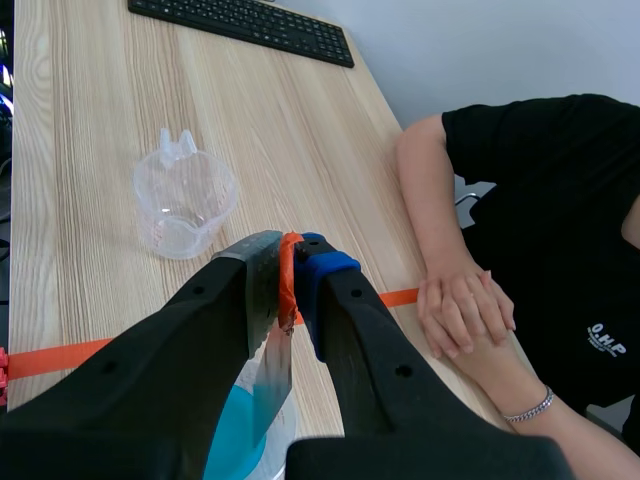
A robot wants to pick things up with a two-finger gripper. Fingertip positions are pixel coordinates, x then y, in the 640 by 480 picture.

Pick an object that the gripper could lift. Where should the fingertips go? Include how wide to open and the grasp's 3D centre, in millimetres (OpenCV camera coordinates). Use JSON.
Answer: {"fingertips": [[105, 182], [169, 206]], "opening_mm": 60, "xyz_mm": [-178, -41, 368]}

